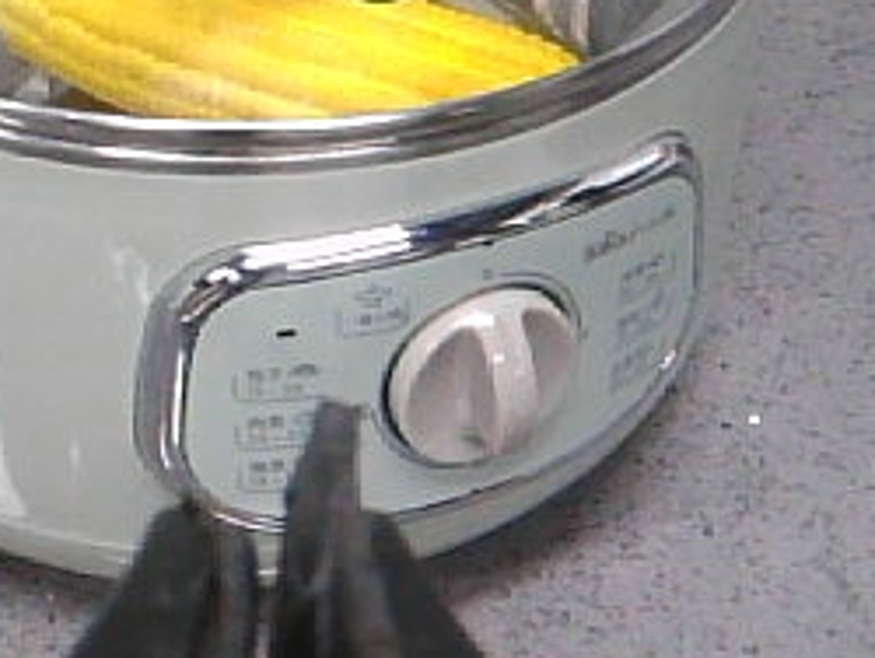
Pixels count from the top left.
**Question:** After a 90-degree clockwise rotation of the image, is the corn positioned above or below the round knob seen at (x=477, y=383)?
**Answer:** above

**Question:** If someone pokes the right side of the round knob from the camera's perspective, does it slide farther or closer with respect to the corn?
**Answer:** closer

